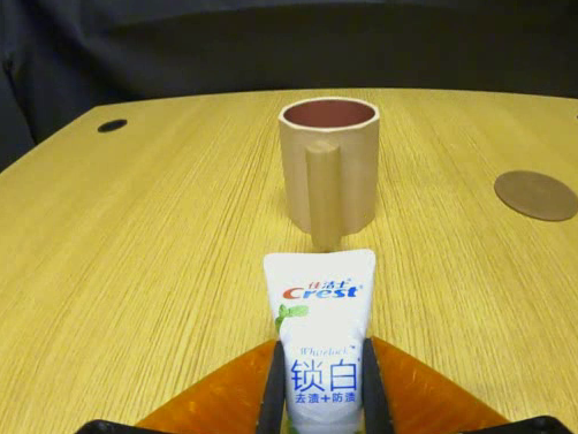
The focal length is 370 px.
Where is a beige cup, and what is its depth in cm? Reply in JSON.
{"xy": [316, 185], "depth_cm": 21.8}
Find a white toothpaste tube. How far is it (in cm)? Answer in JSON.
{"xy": [316, 280], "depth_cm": 15.1}
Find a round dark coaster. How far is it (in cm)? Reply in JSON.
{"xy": [537, 193], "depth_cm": 30.5}
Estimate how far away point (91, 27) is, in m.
0.557
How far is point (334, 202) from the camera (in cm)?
22.7
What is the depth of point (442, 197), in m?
0.308
